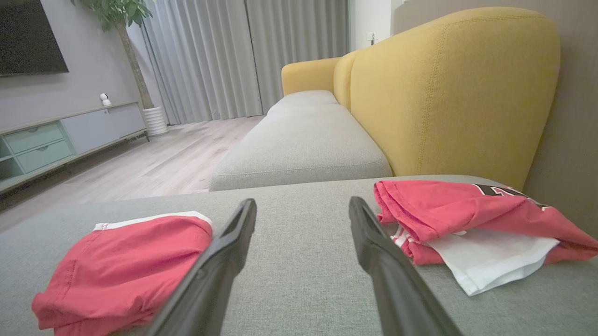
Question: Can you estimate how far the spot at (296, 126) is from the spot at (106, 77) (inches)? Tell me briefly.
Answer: The spot at (106, 77) and the spot at (296, 126) sit about 124.4 in from each other.

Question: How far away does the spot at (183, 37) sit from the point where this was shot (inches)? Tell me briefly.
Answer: The estimated depth of the spot at (183, 37) from the camera is 134.1 in.

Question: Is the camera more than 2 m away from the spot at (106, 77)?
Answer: yes

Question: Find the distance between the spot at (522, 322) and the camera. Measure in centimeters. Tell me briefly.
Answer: The estimated depth of the spot at (522, 322) from the camera is 18.9 cm.

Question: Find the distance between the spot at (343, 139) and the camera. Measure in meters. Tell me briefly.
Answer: Looking through the camera, the spot at (343, 139) is about 0.788 m away.

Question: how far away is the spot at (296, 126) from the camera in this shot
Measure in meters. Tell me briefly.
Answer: Along the camera's viewing axis, the spot at (296, 126) is 0.987 m out.

